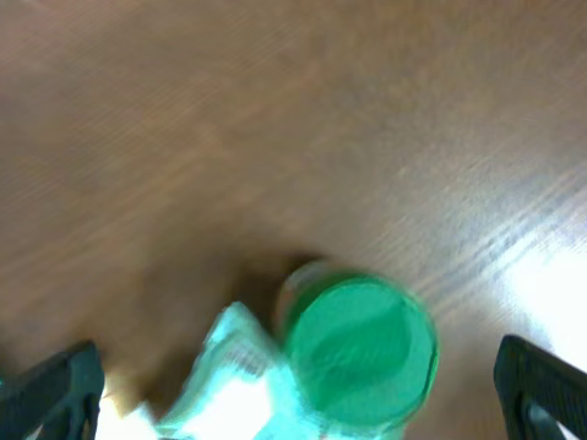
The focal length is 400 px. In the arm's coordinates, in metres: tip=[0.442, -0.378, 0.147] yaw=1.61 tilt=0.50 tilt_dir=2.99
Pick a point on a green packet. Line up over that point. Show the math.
Green packet: pixel (239, 402)
Going straight down, the gripper lands at: (273, 282)
Error right in the image ≈ -0.018 m
Error up in the image ≈ -0.061 m
Image right, in the arm's axes = (cos(yaw), sin(yaw)) = (cos(1.61), sin(1.61)) = (-0.039, 0.999)
Image up, in the arm's axes = (-sin(yaw), cos(yaw)) = (-0.999, -0.039)
Move = error right × image right + error up × image up = -0.018 × (-0.039, 0.999) + (-0.061) × (-0.999, -0.039) = (0.062, -0.016) m
New position = tip + move = (0.442, -0.378) + (0.062, -0.016) = (0.504, -0.394) m
Distance to move = √(0.062² + (-0.016)²) = 0.064 m
Already lined up (within 0.02 m)? 0.064 ≥ 0.02, so no
